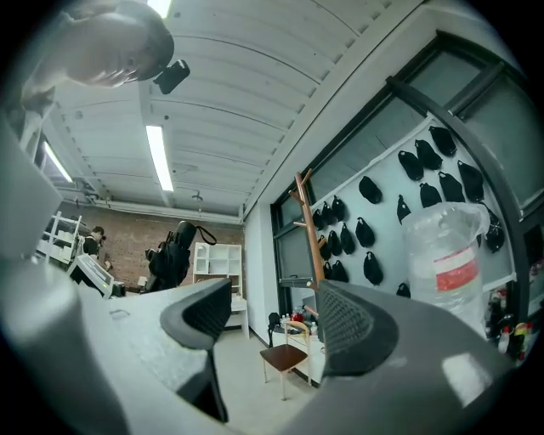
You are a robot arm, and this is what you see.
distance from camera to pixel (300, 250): 1754 millimeters
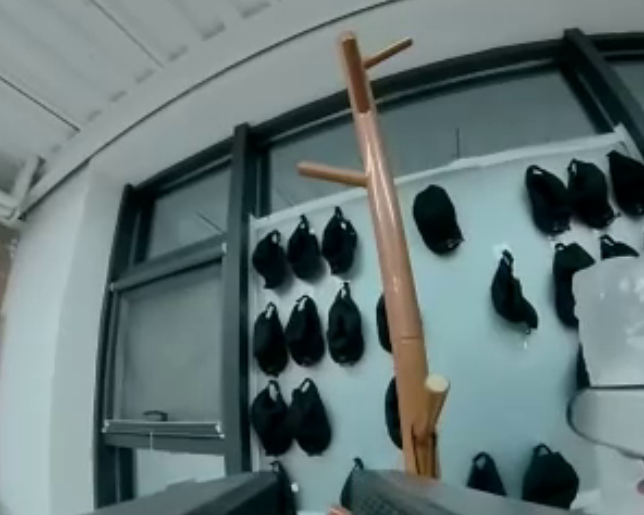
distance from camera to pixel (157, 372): 1412 millimeters
